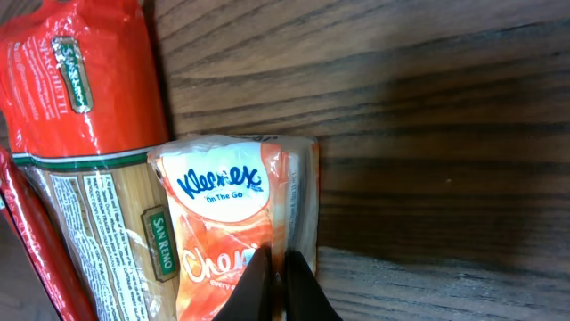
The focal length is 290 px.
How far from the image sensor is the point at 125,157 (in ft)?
0.354

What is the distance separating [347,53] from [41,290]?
1.066ft

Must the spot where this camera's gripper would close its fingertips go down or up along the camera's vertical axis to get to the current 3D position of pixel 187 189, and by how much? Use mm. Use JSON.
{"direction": "up", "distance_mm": 25}

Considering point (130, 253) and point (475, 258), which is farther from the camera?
point (130, 253)

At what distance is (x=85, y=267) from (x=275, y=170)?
0.108 metres

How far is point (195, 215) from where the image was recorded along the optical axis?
0.308 ft

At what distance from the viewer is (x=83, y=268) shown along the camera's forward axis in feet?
0.422

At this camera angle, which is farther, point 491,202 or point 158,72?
point 158,72

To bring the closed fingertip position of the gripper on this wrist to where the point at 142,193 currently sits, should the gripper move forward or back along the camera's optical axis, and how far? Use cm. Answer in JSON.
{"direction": "forward", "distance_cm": 1.9}

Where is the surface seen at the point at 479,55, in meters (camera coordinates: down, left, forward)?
(-0.025, -0.048, 0.070)

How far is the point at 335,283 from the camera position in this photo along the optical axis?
0.349ft

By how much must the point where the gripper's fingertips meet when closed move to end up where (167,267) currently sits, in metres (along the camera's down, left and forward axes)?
(0.011, 0.049, 0.028)

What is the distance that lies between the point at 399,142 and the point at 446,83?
19 mm

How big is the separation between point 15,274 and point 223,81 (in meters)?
0.320

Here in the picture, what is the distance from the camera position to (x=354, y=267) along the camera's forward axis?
101 mm

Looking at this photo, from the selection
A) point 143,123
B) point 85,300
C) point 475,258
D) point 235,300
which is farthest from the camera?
point 85,300

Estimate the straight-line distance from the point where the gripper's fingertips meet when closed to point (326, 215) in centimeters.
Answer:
2.3

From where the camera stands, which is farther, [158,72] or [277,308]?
[158,72]

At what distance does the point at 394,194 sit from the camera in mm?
88

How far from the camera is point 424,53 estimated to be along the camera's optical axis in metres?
0.075

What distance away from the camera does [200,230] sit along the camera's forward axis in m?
0.094

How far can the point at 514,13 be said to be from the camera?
65 mm

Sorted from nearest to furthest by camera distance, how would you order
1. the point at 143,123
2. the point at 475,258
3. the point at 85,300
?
the point at 475,258, the point at 143,123, the point at 85,300

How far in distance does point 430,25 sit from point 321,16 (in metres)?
0.030

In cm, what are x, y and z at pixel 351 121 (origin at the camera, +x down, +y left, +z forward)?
(-1.2, -2.1, 8.9)

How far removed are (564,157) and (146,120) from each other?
0.128m

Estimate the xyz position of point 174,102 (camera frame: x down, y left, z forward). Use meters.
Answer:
(-0.024, 0.046, 0.121)
